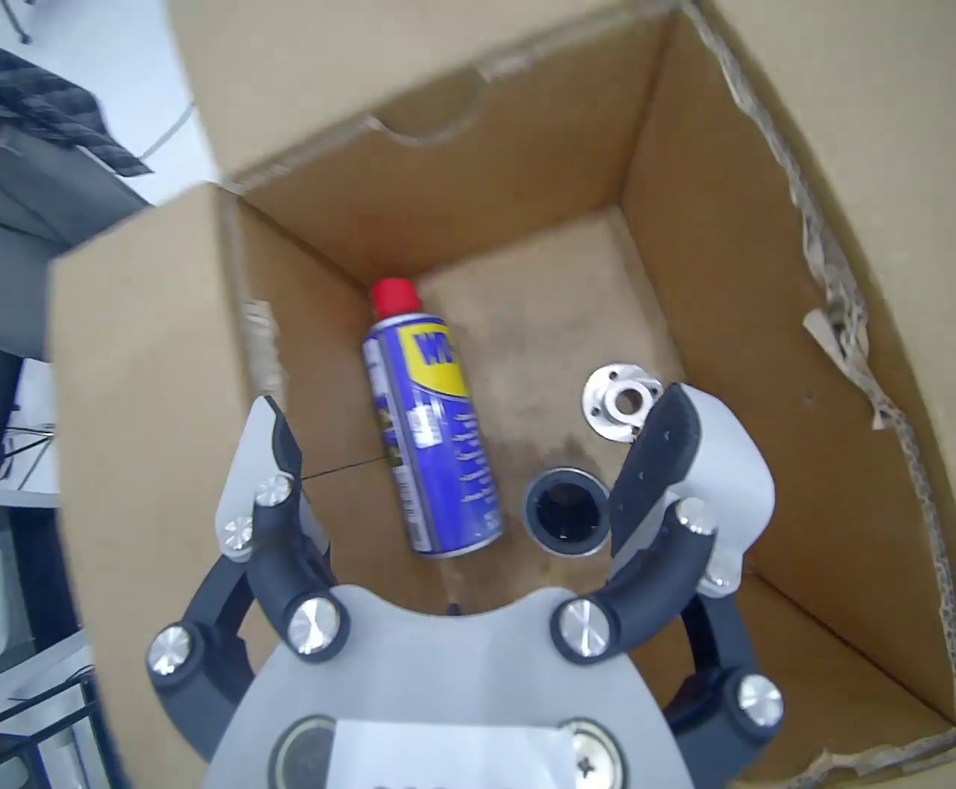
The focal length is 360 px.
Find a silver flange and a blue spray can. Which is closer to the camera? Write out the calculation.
Silver flange: pixel (620, 398), depth ≈ 25.8 cm
Blue spray can: pixel (435, 426), depth ≈ 22.7 cm
Comparison: 22.7 < 25.8
Answer: blue spray can
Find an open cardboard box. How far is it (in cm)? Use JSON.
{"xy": [747, 261], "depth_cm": 15.0}
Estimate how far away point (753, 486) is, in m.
0.071
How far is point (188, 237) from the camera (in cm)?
16.6
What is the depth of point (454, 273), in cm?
29.9
